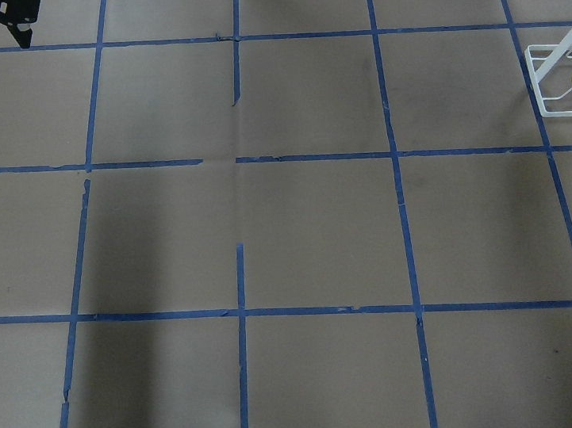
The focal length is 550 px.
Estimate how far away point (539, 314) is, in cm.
76.3
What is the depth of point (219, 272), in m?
0.810
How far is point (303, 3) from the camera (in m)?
1.003
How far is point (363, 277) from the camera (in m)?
0.798
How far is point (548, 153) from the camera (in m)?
0.860
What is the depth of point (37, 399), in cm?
75.0
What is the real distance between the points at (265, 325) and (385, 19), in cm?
57.4
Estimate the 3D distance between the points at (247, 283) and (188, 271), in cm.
8.8
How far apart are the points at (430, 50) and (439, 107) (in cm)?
11.1
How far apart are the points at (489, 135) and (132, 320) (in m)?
0.618
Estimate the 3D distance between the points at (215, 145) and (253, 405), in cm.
39.2
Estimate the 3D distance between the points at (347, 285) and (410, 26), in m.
0.479
